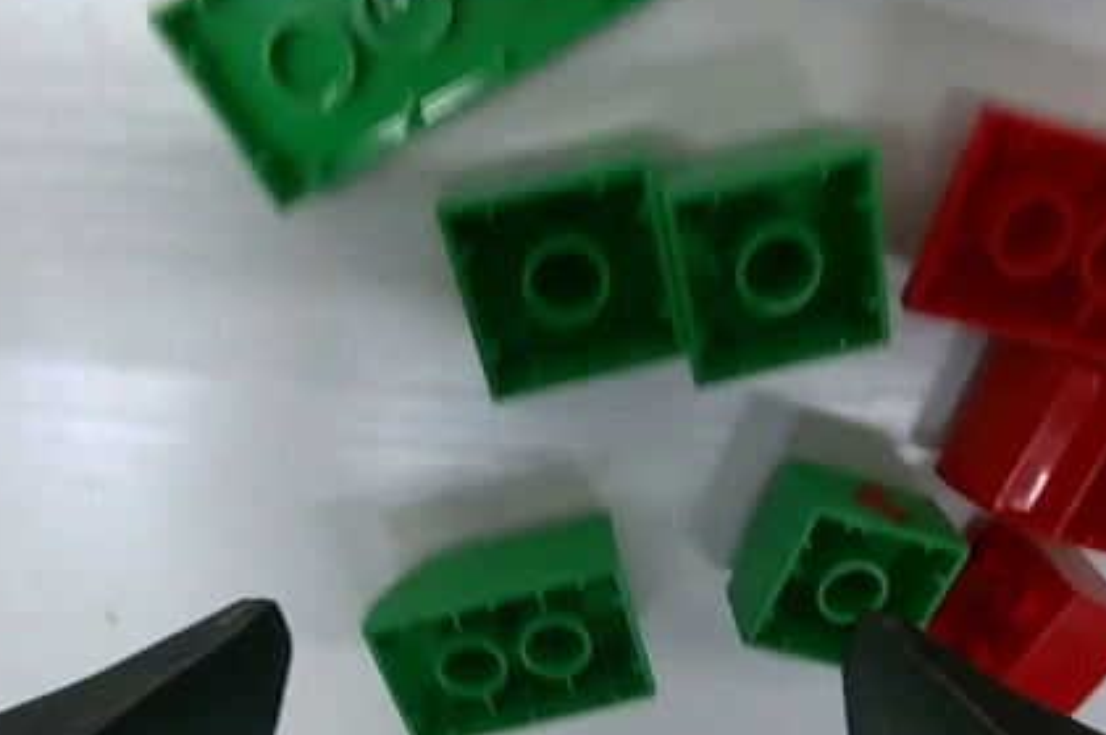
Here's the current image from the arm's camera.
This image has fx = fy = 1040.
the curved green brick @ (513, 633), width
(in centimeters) I'd put it at 4.7cm.
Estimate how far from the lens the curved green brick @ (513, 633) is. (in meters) Maybe 0.189m.
